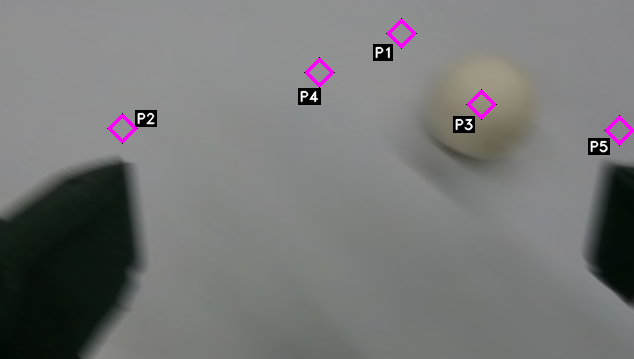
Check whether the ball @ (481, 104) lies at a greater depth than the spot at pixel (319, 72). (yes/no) no
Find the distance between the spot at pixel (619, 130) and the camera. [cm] approx. 20.2 cm
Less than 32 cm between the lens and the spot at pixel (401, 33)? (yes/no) yes
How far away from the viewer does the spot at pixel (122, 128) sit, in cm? approx. 18.5 cm
